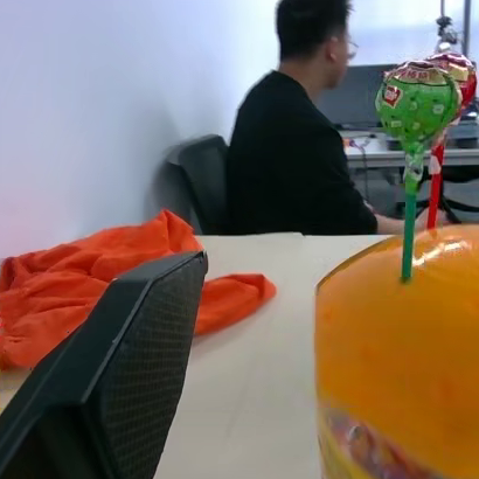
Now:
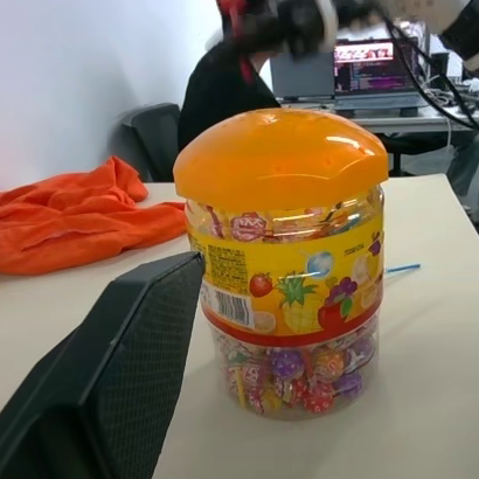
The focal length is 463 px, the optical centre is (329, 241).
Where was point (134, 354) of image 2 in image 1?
on the gripper
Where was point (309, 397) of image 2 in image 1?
out of view
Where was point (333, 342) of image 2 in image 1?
out of view
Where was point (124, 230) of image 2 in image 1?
hidden
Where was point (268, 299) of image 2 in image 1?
out of view
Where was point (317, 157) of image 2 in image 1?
out of view
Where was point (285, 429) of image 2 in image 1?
out of view
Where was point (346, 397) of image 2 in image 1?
out of view
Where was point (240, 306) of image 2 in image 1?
out of view
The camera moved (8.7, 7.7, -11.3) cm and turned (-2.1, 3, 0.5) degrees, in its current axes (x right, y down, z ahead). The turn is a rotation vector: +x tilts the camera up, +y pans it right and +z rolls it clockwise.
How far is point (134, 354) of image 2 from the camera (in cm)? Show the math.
In image 1: it moves with the camera, so can't triangulate
Depth by eye ~ 6.6 cm
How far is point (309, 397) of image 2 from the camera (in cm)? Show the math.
In image 1: out of view, so can't triangulate
Depth by eye ~ 30.2 cm
